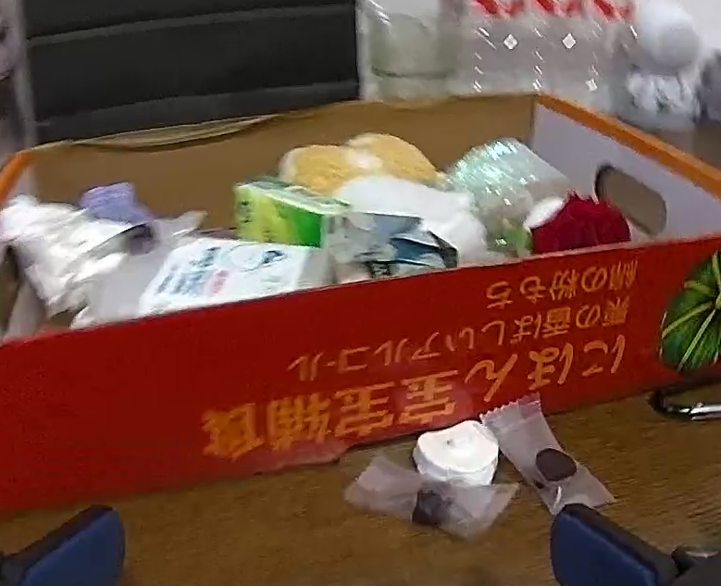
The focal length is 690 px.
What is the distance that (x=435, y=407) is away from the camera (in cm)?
23.6

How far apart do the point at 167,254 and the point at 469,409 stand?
5.31 inches

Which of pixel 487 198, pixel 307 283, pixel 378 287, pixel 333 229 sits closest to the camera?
pixel 378 287

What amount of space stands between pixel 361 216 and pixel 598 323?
0.358ft

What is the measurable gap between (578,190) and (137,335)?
0.995 ft

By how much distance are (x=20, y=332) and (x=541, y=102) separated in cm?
34.2

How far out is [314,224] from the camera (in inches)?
12.35

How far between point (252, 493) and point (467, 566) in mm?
76

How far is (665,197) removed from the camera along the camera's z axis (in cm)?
33.1

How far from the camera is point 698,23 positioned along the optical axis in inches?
27.64

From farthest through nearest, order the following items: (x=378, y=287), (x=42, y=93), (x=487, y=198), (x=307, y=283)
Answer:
1. (x=42, y=93)
2. (x=487, y=198)
3. (x=307, y=283)
4. (x=378, y=287)

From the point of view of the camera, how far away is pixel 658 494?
8.56 inches

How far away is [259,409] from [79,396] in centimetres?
5.7

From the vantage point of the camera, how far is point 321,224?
31.1 cm

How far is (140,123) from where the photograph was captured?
50.0 cm

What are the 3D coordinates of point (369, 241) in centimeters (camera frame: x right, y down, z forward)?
(0.4, -2.1, 28.4)

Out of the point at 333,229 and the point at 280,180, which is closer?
the point at 333,229

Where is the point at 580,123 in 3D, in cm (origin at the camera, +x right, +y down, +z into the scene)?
(13.3, -10.4, 39.7)

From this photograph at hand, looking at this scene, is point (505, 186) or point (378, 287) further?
point (505, 186)

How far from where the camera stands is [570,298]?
0.227 m

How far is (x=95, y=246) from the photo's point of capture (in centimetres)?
28.8

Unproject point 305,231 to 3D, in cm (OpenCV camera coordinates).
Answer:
(-2.5, -2.8, 31.7)

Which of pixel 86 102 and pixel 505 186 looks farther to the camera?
pixel 86 102
